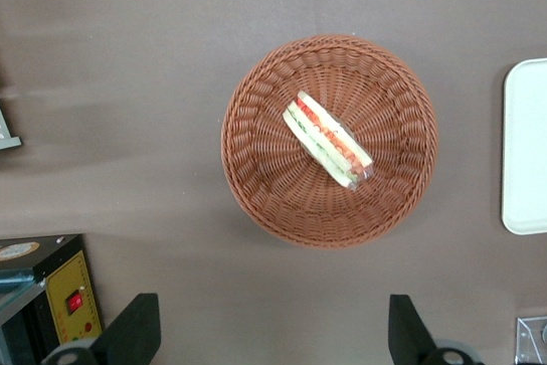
To close the gap between the red button at (73, 300) and the sandwich at (329, 140) by moving only the red button at (73, 300), which way should the arm slide it in the image, left or right? Format: JSON
=> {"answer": "right"}
Moving the sandwich at (329, 140) only sideways to close the gap with the red button at (73, 300), does it go left or right? Format: JSON
=> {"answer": "left"}
Is it a mistake to try to cover the sandwich at (329, 140) with a cloth cut exactly to the outline of the round reddish-brown wicker basket at (274, 190)? Format: JSON
=> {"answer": "no"}
